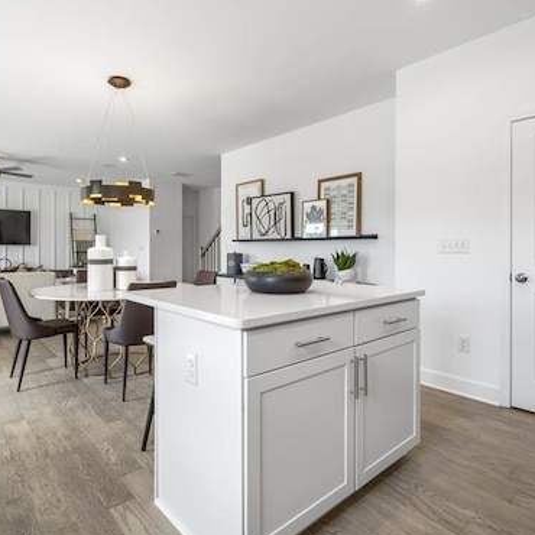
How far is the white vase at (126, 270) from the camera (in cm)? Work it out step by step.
Opposite edges: (126, 251), (126, 290)
Actual span ≈ 34.9 cm
Span in pixels = 290 - 251 = 39 px
Focal length ≈ 370 px
Depth = focal length × actual span / span in pixels = 370 × 34.9 / 39 = 331.1 cm
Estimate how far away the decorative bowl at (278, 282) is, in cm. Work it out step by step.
Opposite edges: (244, 281), (313, 279)
Actual span ≈ 31.0 cm
Span in pixels = √((313 - 244)² + (281 - 279)²) = 69 px
Depth = focal length × actual span / span in pixels = 370 × 31.0 / 69 = 166.2 cm
